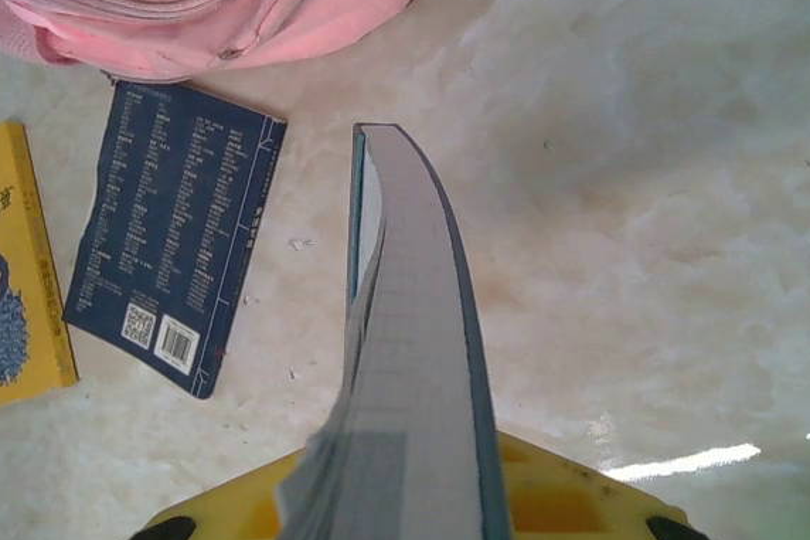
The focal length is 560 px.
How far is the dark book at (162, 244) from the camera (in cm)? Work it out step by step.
True size ≈ 18.1 cm
Endpoints: (133, 354), (204, 94)
Size in pixels = √((204 - 133)² + (354 - 94)²) = 270 px
Distance = focal length × true size / size in pixels = 560 × 18.1 / 270 = 37.5 cm
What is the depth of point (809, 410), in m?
0.226
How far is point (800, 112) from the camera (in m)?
0.223
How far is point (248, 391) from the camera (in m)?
0.349
